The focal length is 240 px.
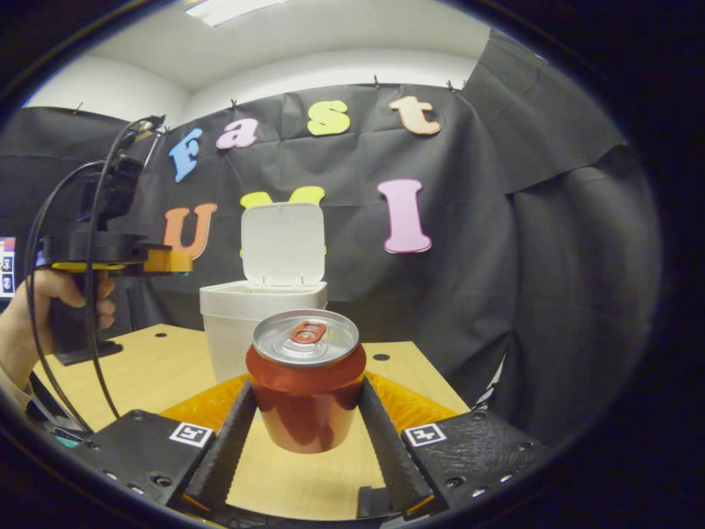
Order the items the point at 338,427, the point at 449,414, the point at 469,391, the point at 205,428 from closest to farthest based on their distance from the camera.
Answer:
the point at 205,428 < the point at 449,414 < the point at 338,427 < the point at 469,391

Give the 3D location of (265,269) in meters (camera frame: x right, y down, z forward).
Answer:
(-0.198, 0.012, 0.512)

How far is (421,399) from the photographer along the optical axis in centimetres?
9.8

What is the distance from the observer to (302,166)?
86.8 centimetres

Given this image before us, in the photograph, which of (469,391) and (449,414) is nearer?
(449,414)

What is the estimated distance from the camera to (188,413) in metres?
0.063

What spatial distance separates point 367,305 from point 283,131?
930 mm

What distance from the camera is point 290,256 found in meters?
0.505

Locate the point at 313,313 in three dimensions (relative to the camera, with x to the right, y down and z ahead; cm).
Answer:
(-2.3, 3.4, 14.1)

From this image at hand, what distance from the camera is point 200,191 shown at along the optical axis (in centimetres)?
88.4

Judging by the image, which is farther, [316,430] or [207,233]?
[207,233]

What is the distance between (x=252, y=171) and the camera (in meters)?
0.876

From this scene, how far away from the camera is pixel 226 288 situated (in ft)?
1.378

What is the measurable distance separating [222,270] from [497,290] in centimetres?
109.0

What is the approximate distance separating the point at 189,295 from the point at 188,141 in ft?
3.202

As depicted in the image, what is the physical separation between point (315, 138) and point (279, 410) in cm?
105.4

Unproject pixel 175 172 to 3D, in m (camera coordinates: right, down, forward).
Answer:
(-0.895, -0.578, 0.880)

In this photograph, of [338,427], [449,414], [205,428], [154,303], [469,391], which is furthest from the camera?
[154,303]

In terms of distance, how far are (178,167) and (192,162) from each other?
0.310ft

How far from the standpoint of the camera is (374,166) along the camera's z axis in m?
0.842

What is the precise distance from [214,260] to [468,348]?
1.102m

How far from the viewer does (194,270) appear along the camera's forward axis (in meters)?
0.848

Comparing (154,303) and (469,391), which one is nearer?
(469,391)
